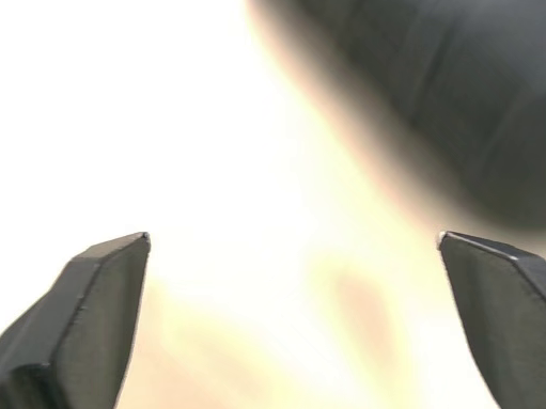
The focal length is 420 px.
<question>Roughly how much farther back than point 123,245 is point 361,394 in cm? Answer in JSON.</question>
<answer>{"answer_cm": 3.0}</answer>
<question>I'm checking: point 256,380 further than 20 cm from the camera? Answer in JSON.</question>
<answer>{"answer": false}</answer>
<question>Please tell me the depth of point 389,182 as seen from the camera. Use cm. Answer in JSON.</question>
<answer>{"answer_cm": 15.5}</answer>
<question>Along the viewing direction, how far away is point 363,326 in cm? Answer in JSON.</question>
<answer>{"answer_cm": 13.0}</answer>
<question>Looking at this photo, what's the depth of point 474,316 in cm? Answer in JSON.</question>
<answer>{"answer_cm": 8.9}</answer>
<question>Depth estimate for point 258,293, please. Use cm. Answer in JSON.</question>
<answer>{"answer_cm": 13.5}</answer>
